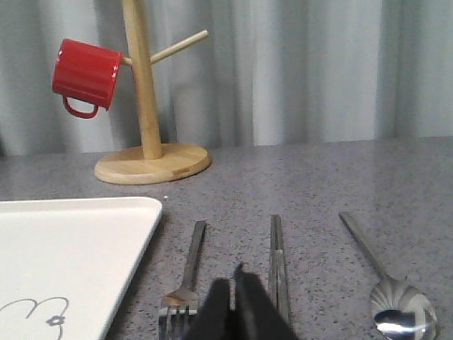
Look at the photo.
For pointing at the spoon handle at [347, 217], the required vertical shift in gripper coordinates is down.
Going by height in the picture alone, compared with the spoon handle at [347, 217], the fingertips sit lower.
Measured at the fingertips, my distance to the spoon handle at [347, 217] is 32.0 cm.
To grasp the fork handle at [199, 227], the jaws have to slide left.
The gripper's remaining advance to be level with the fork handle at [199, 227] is 28.1 cm.
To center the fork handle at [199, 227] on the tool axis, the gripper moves 3.0 cm left and 11.3 cm down.
